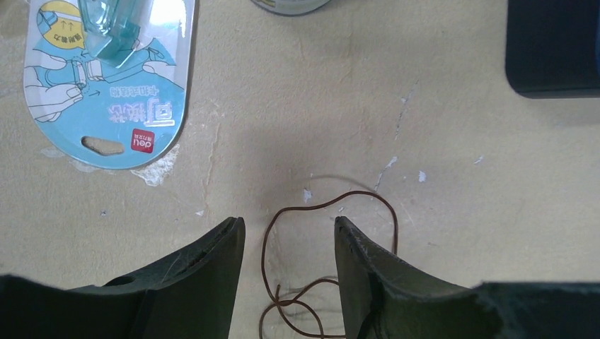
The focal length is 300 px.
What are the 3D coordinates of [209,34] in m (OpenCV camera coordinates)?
(-0.050, -0.072, 0.159)

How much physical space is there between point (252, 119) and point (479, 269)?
17.9 centimetres

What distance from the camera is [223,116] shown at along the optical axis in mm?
169

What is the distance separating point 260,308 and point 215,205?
75 mm

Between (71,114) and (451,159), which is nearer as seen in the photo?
(71,114)

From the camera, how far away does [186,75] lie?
160mm

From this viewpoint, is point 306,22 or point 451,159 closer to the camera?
point 306,22

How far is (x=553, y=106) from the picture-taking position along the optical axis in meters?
0.183

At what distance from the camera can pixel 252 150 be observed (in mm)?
174

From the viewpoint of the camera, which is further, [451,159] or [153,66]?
[451,159]

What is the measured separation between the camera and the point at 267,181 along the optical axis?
7.05 inches

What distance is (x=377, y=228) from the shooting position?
192mm

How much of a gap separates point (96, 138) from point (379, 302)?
0.169 metres

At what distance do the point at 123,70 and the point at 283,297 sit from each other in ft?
0.532

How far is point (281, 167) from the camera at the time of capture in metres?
0.178

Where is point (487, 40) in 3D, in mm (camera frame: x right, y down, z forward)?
(104, -75, 172)

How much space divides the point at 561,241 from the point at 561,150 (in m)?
0.064

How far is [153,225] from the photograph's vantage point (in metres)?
0.179

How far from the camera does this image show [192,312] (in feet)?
0.254

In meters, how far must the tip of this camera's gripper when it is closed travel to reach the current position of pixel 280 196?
0.036

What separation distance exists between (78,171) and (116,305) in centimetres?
15.8

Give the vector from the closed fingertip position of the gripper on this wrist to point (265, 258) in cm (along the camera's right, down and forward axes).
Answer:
(-1.7, 2.9, 4.2)

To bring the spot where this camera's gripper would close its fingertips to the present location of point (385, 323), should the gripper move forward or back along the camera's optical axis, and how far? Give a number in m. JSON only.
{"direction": "back", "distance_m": 0.088}

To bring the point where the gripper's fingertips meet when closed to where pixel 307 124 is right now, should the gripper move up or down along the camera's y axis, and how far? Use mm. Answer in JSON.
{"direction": "up", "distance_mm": 52}

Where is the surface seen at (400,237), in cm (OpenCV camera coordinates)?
(6.2, 4.2, 19.5)
